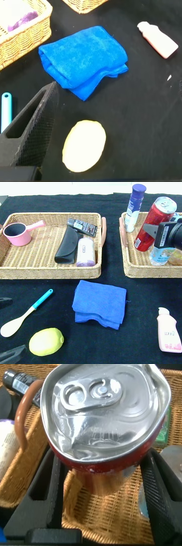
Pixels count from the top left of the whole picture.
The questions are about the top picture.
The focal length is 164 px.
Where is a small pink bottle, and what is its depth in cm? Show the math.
Location: (158, 39)
Opposite edges: (141, 22), (172, 53)
Span in the image = √((172 - 141)² + (53 - 22)²) = 44 px
Real span ≈ 11.5 cm
Distance from the camera = focal length · real span / span in the image = 164 · 11.5 / 44 = 42.9 cm
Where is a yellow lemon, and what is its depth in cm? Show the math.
Location: (83, 145)
Opposite edges: (76, 172), (91, 120)
Span in the image = √((91 - 76)² + (172 - 120)²) = 54 px
Real span ≈ 7.8 cm
Distance from the camera = focal length · real span / span in the image = 164 · 7.8 / 54 = 23.7 cm
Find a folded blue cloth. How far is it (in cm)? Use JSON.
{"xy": [83, 59], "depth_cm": 30.7}
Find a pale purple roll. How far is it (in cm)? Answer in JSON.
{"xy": [21, 18], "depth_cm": 29.4}
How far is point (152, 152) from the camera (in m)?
0.306
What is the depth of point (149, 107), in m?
0.346
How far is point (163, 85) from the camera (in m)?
0.382
